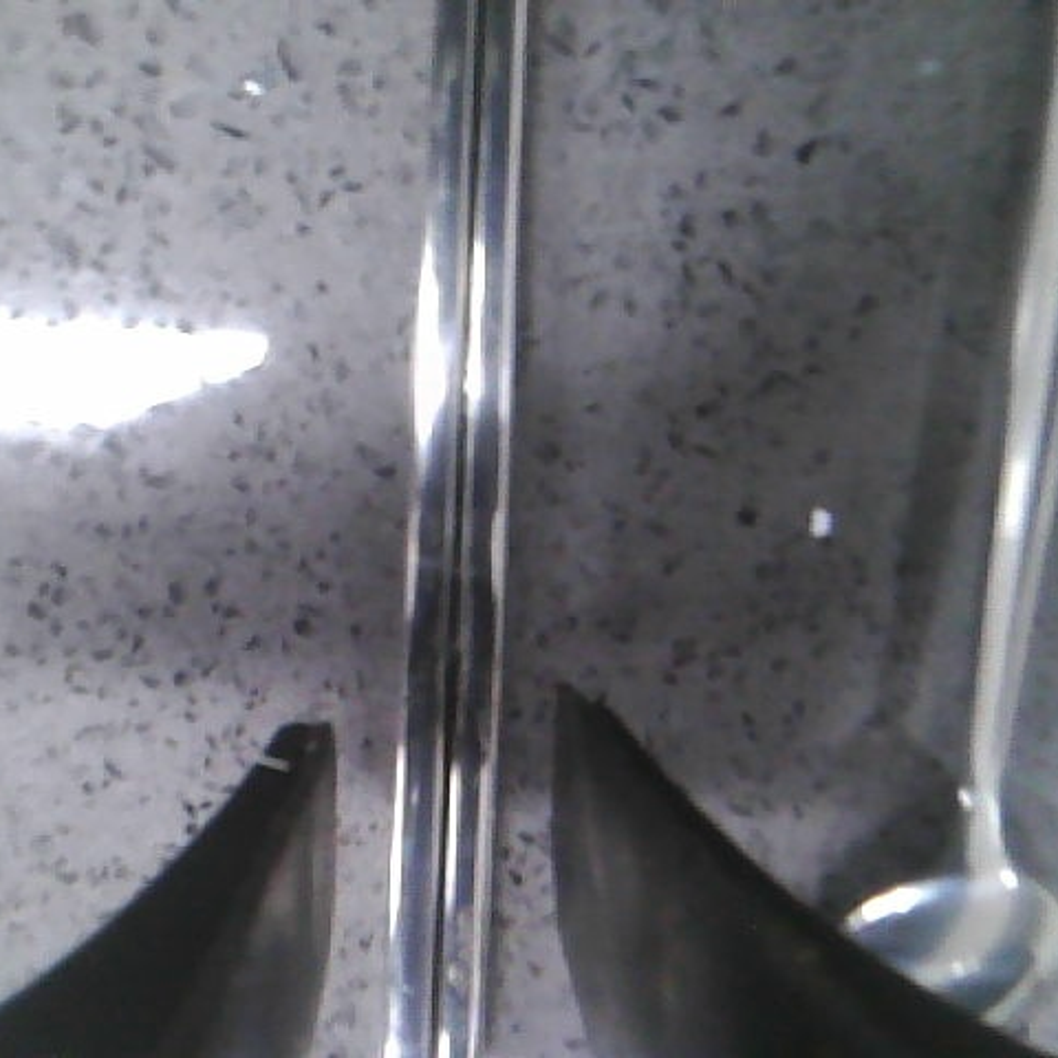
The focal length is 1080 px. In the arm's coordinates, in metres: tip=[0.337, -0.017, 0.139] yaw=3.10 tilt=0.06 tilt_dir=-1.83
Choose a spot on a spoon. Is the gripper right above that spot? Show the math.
Spoon: at (979, 935)
Spot straight below the gripper: (454, 707)
Gap right in the image ≈ 0.073 m
Gap up in the image ≈ -0.040 m
Image right, in the arm's axes = (cos(yaw), sin(yaw)) = (cos(3.10), sin(3.10)) = (-0.999, 0.042)
Image up, in the arm's axes = (-sin(yaw), cos(yaw)) = (-0.042, -0.999)
Move = gap right × image right + gap up × image up = 0.073 × (-0.999, 0.042) + (-0.040) × (-0.042, -0.999) = (-0.071, 0.043) m
New position = tip + move = (0.337, -0.017) + (-0.071, 0.043) = (0.266, 0.026) m
Distance to move = √((-0.071)² + 0.043²) = 0.083 m
Lined up (within 0.02 m)? 0.083 ≥ 0.02, so no
